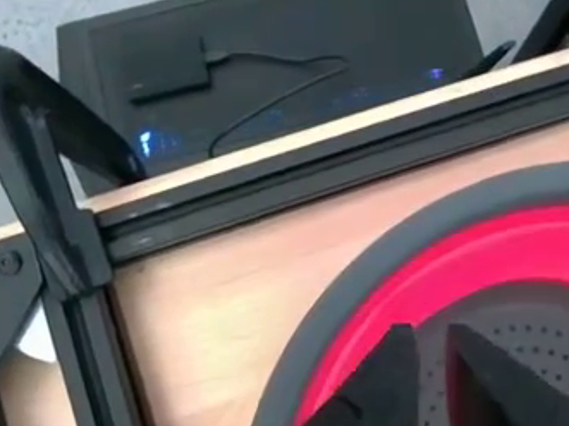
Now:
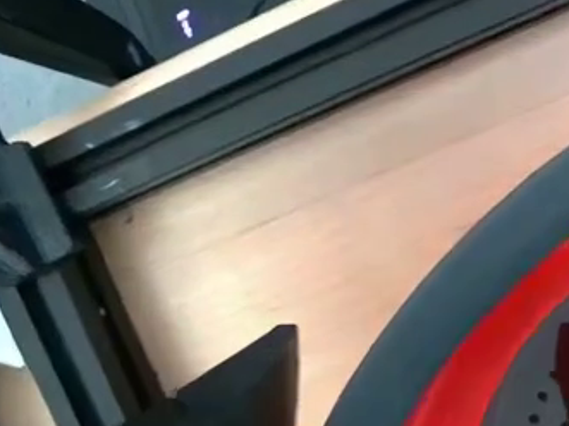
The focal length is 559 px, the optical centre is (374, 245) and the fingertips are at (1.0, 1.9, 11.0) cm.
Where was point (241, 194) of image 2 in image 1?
[226, 257]
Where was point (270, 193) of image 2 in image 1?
[246, 257]
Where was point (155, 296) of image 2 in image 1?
[152, 323]
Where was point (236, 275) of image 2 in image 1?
[213, 312]
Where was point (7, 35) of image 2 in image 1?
[74, 142]
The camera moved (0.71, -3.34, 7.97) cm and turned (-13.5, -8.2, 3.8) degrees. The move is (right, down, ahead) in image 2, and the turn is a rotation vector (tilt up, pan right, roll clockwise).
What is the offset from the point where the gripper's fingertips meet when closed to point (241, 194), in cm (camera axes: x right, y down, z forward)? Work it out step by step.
Match in image 1: (226, 257)
Lens distortion: small
Corrected for the turn = (226, 257) rotated by (13.5, 8.2, -3.8) degrees = (304, 132)
Parallax in x = 304 − 241 = 63 px
Pixels from centre = 304 − 374 = -70 px
Depth = (focal length × move right − pixels from centre × move ahead) / parallax = (559 × 0.71 − (-70) × 7.97) / 63 = (396.89 − (-557.9)) / 63 = 954.79 / 63 = 15.2 cm
Right of the camera = (x − centre x) × depth / focal length = (241 − 374) × 15.2 / 559 = -3.6 cm
Down from the camera = (y − centre y) × depth / focal length = (194 − 245) × 15.2 / 559 = -1.4 cm
From the fingertips = (right, down, depth) − fingertips = (-3.6, -1.4, 15.2) − (1.0, 1.9, 11.0) = (-4.6, -3.3, 4.2) cm
Would closing now pinch that exact spot? no
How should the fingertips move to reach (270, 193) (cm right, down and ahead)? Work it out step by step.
Match in image 1: (246, 257)
Lens distortion: small
Corrected for the turn = (246, 257) rotated by (13.5, 8.2, -3.8) degrees = (323, 130)
Parallax in y = 130 − 193 = -63 px
Pixels from centre = 130 − 245 = -115 px
Depth = (focal length × move down − pixels from centre × move ahead) / parallax = (559 × (-3.34) − (-115) × 7.97) / (-63) = (-1867.06 − (-916.55)) / (-63) = -950.51 / (-63) = 15.1 cm
Right of the camera = (x − centre x) × depth / focal length = (270 − 374) × 15.1 / 559 = -2.8 cm
Down from the camera = (y − centre y) × depth / focal length = (193 − 245) × 15.1 / 559 = -1.4 cm
From the fingertips = (right, down, depth) − fingertips = (-2.8, -1.4, 15.1) − (1.0, 1.9, 11.0) = (-3.8, -3.3, 4.1) cm
Would closing now pinch that exact spot? no
